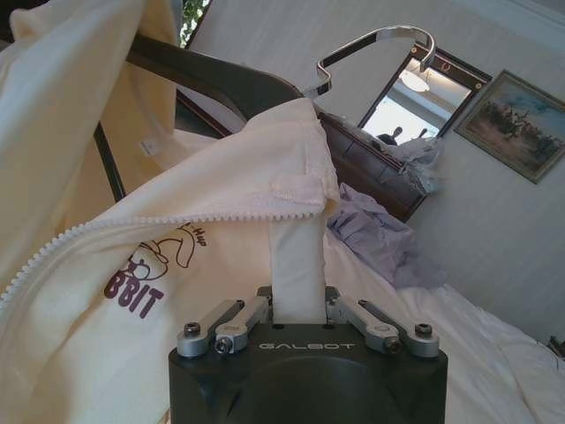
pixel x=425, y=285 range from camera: 111.8cm
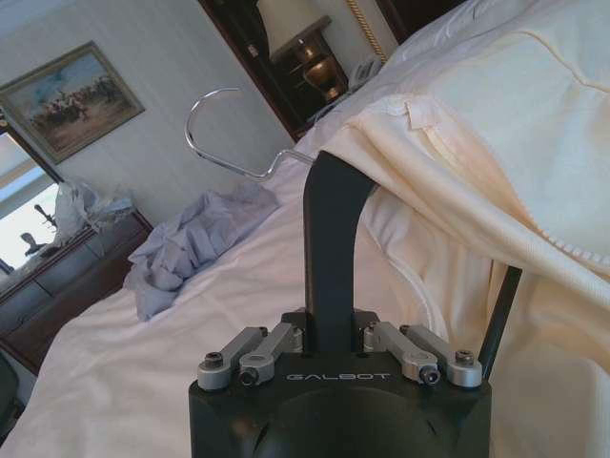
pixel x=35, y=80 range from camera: 262.5cm
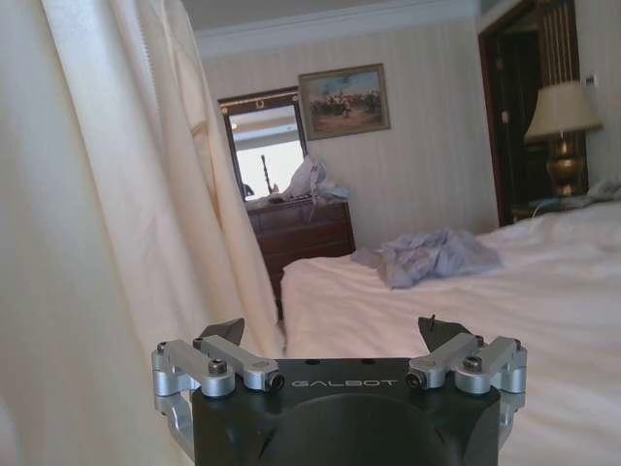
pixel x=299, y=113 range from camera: 340.6cm
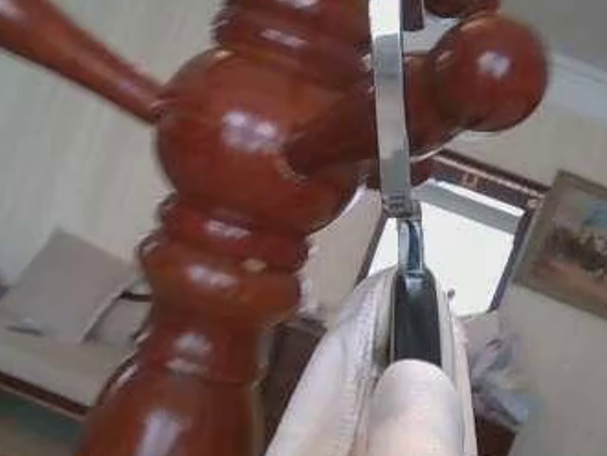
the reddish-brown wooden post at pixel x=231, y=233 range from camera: 28.8cm
